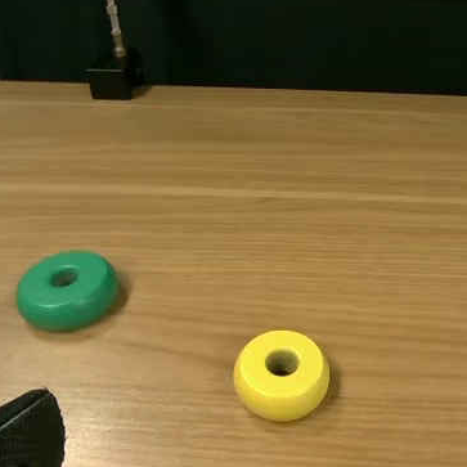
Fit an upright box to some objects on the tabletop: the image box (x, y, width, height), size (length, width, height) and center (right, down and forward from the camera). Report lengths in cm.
1. yellow ring: [234, 331, 95, 91]; [4.5, 4.3, 2.2]; [2.5, 7.6, 25.5] cm

